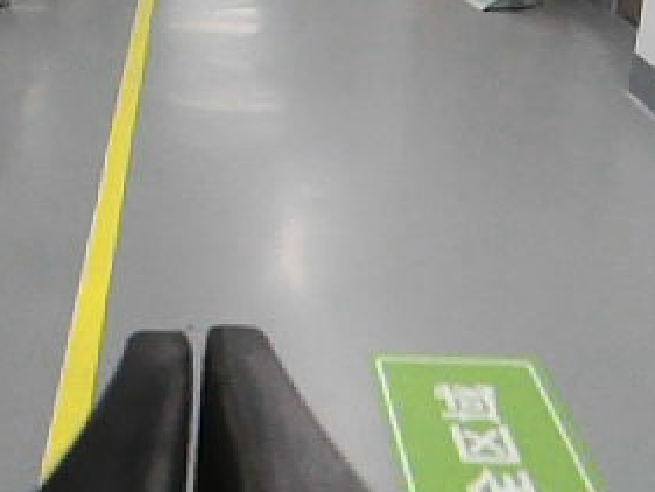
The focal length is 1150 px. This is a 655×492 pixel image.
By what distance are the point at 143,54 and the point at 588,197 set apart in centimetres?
143.1

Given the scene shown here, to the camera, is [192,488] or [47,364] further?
[47,364]

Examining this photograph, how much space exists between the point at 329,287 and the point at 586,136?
3.771ft

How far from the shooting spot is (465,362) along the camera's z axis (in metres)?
1.999

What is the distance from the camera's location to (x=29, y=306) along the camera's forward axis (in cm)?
202.5

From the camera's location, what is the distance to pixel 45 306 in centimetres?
203.0

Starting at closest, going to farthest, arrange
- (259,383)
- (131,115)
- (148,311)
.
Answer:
(259,383) < (148,311) < (131,115)

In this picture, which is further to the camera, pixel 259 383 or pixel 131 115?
pixel 131 115

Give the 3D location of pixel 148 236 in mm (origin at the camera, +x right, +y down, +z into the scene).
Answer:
(-361, -17, 2310)

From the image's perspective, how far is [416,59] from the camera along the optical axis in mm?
3611

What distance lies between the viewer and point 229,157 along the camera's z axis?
8.963 feet

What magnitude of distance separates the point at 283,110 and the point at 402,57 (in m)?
0.675

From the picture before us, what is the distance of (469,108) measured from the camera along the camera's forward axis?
3.204 m

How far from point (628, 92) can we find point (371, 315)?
1652 mm

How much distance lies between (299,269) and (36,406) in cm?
65.8

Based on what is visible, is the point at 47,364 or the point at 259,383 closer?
the point at 259,383

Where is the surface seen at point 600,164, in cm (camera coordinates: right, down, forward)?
(65.8, -20.3, 289.4)

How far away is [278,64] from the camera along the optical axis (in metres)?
3.457

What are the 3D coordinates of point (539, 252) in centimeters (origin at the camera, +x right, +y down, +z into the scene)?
(42.4, 1.0, 240.7)

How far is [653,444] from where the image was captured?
6.039ft

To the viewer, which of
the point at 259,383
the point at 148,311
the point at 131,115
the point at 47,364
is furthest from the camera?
the point at 131,115

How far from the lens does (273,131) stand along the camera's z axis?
291.8 cm

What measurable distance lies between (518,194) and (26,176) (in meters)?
1.111
